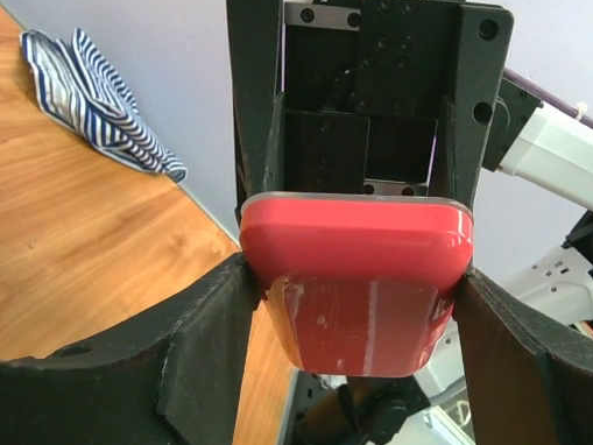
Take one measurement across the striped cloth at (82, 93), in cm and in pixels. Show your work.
True size ~ 22.2 cm
Opposite edges: (29, 30), (147, 171)
Size in the image = sqrt((147 - 29)**2 + (171 - 30)**2) = 184 px
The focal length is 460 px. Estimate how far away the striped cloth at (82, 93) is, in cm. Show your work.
Depth = focal length * true size / size in the image = 460 * 22.2 / 184 = 55.5 cm
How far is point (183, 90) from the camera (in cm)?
67.7
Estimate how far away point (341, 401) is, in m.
0.457
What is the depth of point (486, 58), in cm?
18.0
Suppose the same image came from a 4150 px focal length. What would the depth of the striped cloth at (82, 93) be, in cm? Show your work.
Depth = focal length * true size / size in the image = 4150 * 22.2 / 184 = 500.7 cm
